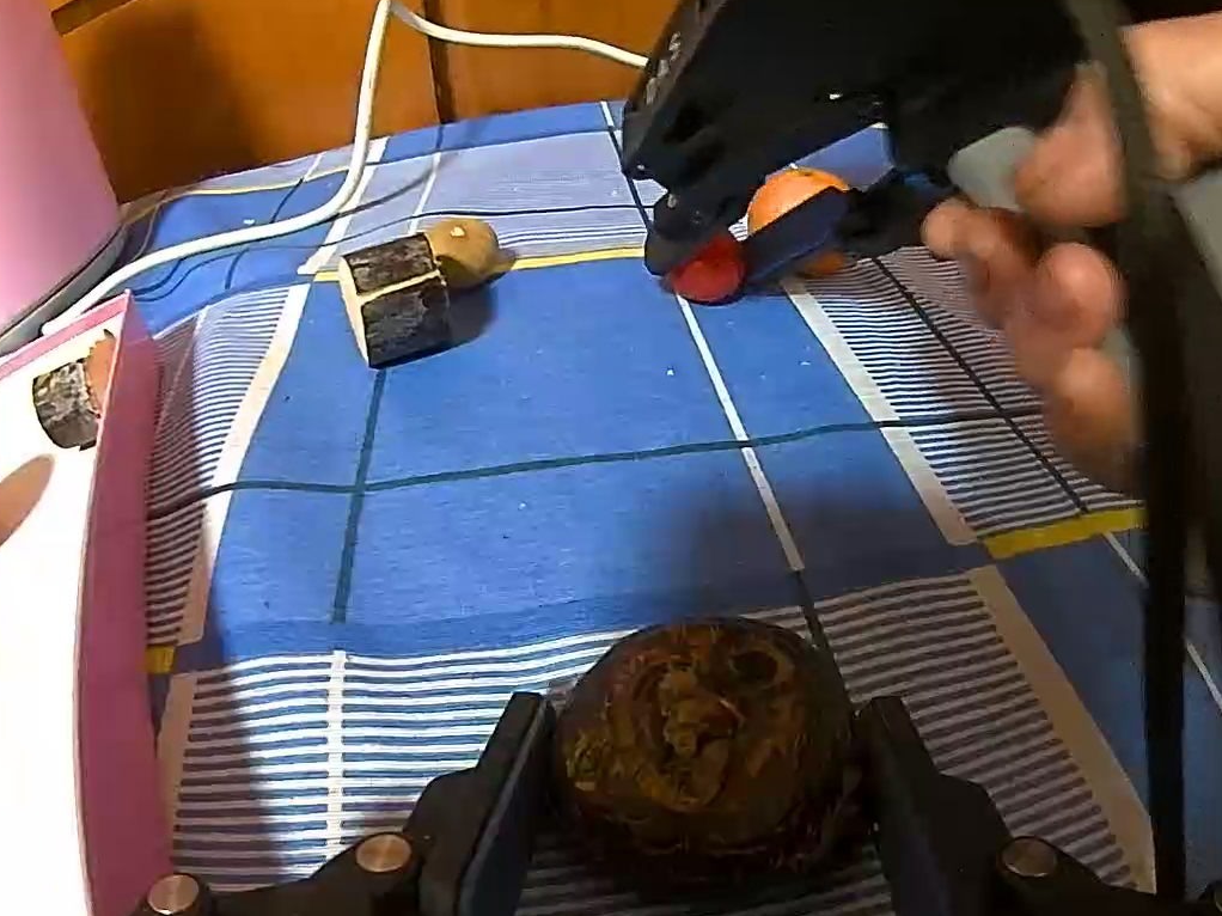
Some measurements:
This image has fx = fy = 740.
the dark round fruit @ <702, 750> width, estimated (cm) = 4
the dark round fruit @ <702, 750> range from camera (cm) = 10
